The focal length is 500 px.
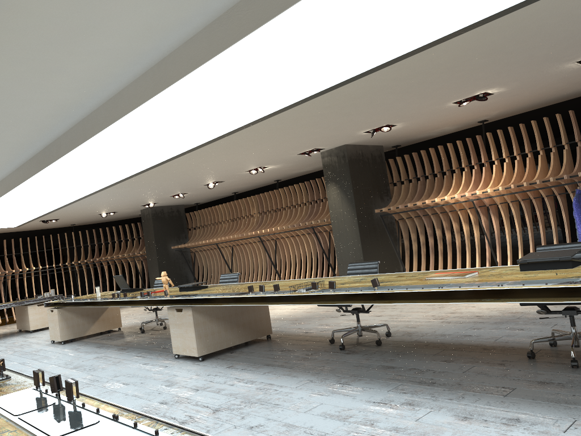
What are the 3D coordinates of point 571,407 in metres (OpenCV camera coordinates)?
(1.66, 1.17, 2.97)

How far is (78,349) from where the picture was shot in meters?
7.98

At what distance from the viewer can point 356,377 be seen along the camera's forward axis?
422 centimetres

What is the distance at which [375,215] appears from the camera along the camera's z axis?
9.30 m

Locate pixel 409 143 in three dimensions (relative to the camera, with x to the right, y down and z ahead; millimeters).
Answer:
(2376, -1307, 10055)

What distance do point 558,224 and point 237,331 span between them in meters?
11.5

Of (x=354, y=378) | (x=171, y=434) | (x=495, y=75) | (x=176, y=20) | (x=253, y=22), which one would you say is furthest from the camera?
(x=495, y=75)

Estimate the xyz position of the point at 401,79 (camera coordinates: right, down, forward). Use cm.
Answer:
(121, -142, 551)

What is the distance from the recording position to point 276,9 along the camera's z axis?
9.71 feet

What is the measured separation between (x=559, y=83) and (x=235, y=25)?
5.36m

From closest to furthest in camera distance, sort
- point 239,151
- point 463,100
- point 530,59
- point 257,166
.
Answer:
point 530,59, point 463,100, point 239,151, point 257,166

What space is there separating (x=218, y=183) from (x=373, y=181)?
3860mm

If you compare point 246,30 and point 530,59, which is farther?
point 530,59

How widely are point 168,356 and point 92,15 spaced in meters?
4.48

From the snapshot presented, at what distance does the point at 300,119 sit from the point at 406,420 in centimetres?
435

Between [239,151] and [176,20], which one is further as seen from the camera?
[239,151]

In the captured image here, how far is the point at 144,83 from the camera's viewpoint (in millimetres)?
4184

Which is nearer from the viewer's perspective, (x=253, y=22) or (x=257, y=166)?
(x=253, y=22)

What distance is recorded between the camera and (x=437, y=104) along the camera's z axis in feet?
22.8

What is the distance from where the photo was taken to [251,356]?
222 inches

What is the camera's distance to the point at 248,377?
186 inches

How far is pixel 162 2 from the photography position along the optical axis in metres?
3.08

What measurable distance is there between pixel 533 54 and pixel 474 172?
3.51 meters
